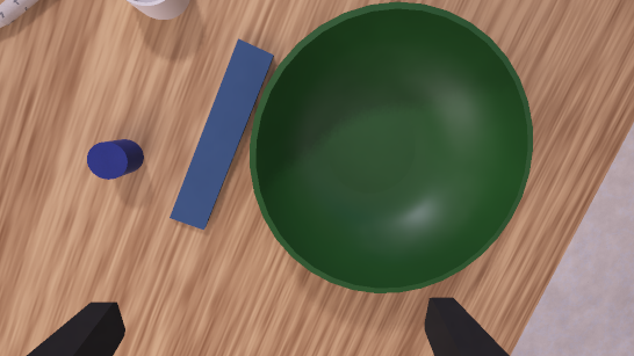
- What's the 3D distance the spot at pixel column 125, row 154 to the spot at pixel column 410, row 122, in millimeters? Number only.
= 167
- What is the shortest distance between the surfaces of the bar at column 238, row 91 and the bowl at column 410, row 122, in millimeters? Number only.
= 22
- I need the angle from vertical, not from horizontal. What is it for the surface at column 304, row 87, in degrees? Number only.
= 42
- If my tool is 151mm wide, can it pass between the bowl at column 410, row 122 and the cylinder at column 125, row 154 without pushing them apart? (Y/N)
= N
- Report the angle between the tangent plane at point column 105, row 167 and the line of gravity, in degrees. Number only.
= 90
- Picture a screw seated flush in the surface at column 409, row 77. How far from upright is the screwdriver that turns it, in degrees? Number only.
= 36
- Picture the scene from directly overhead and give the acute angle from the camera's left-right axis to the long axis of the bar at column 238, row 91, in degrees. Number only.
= 67
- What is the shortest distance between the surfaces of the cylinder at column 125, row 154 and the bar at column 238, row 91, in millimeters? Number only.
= 27
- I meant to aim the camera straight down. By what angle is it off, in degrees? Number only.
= 13
